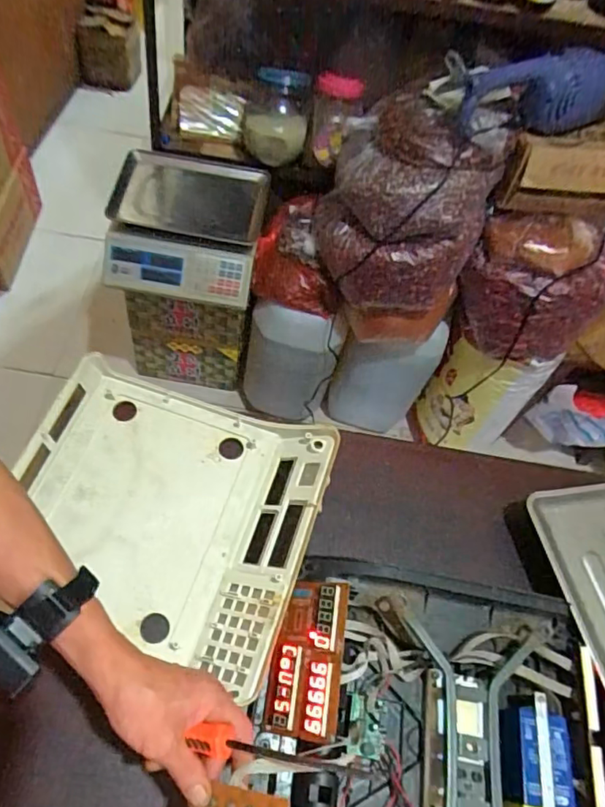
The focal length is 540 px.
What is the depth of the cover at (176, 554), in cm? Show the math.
Edge pixels: (15, 468), (303, 563)
True size ≈ 35.8 cm
Size in pixels = √((303 - 15)² + (563 - 468)²) = 303 px
Distance = focal length × true size / size in pixels = 540 × 35.8 / 303 = 63.8 cm
